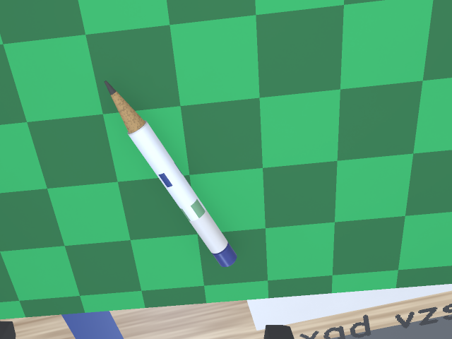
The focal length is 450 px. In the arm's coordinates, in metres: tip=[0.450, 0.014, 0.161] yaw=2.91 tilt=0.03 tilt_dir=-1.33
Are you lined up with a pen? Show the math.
Pen: at (174, 181)
Going straight down, the gripper lands at: (164, 157)
Error right in the picture ≈ 0.005 m
Error up in the picture ≈ -0.011 m
Picture right, in the arm's axes = (cos(yaw), sin(yaw)) = (cos(2.91), sin(2.91)) = (-0.973, 0.230)
Picture up, in the arm's axes = (-sin(yaw), cos(yaw)) = (-0.230, -0.973)
Move = error right × picture right + error up × picture up = 0.005 × (-0.973, 0.230) + (-0.011) × (-0.230, -0.973) = (-0.002, 0.012) m
New position = tip + move = (0.450, 0.014) + (-0.002, 0.012) = (0.448, 0.026) m
Distance to move = √((-0.002)² + 0.012²) = 0.012 m
Lined up (within 0.02 m)? 0.012 < 0.02, so yes
